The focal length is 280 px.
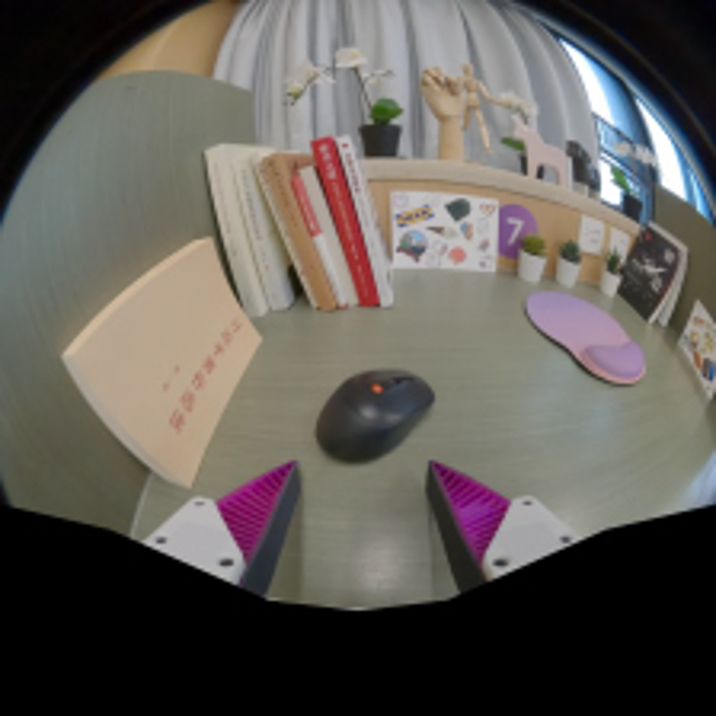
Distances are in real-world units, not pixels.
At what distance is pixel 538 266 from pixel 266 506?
56.6 cm

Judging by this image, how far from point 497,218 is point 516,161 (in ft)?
1.456

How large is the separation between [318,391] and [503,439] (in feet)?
0.599

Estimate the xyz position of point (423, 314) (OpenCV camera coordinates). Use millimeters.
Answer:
(90, -59, 379)

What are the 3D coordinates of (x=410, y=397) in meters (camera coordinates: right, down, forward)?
(0.043, 0.033, 0.224)

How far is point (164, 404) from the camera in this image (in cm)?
18.8

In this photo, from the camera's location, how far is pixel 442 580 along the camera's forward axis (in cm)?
13.1

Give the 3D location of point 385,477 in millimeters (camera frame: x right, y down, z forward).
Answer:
(20, 92, 200)

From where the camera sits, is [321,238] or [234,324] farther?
[321,238]

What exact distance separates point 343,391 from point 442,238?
1.295 ft

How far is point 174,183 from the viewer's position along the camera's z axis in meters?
0.209

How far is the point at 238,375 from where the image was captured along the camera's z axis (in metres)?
0.297

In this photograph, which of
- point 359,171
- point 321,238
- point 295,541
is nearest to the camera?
point 295,541

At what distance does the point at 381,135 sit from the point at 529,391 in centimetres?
50.3

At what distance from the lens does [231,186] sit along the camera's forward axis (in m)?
0.285

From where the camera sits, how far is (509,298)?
0.411 metres

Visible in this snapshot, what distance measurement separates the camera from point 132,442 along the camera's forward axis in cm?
15.3

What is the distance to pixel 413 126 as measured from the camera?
1.958 ft

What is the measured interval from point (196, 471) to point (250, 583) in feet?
0.602

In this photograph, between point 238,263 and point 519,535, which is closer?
point 519,535

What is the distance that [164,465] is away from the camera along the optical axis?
171mm

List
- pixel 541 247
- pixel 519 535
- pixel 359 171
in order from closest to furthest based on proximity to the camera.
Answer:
pixel 519 535
pixel 359 171
pixel 541 247

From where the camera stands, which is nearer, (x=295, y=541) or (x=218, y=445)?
(x=295, y=541)
